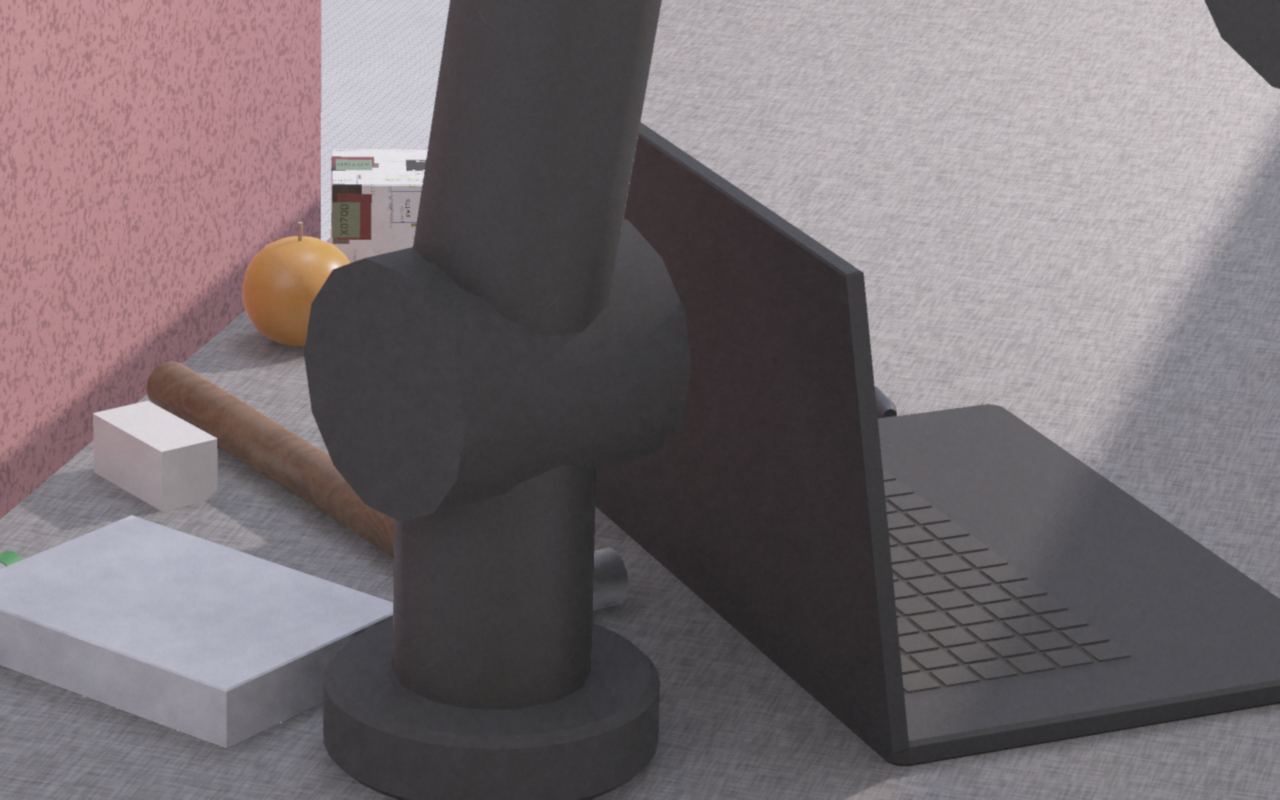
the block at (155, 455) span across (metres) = 0.04
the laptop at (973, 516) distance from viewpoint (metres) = 2.11
